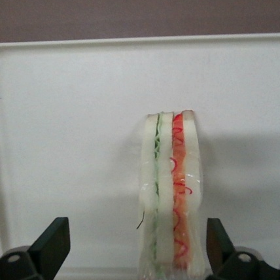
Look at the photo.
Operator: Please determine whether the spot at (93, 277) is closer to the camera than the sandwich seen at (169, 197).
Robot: No.
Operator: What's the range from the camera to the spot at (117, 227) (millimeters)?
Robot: The spot at (117, 227) sits about 281 mm away.
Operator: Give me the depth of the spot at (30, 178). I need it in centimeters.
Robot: Depth: 28.3 cm.
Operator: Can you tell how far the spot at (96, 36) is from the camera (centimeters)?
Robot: Its depth is about 25.2 cm.
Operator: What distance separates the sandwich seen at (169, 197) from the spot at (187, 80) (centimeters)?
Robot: Close to 11.6 cm.
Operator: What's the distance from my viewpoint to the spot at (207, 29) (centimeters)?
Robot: I'd say 23.7 cm.
